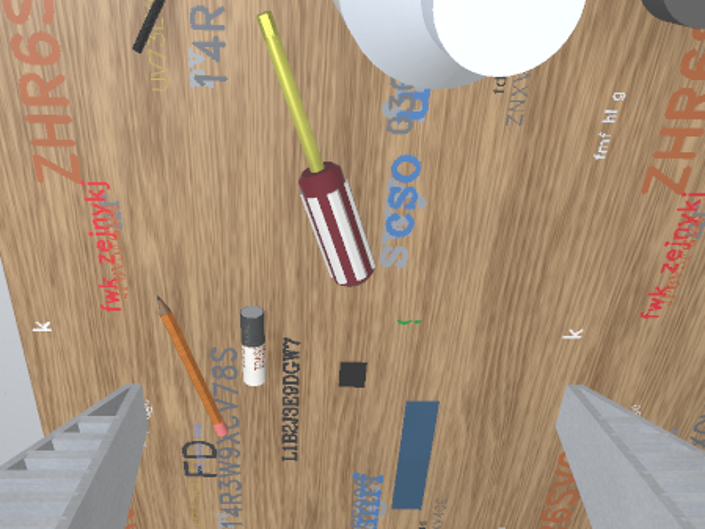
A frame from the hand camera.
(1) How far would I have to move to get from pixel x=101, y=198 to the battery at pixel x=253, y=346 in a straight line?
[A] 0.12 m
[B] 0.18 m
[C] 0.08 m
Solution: A
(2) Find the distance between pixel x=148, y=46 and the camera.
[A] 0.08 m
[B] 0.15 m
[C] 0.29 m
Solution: C
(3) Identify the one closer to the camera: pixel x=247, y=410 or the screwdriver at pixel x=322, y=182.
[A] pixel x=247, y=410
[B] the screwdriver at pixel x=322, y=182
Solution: B
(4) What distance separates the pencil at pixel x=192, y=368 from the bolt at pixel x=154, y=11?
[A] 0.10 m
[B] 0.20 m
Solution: B
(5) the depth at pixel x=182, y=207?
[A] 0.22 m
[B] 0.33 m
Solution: B
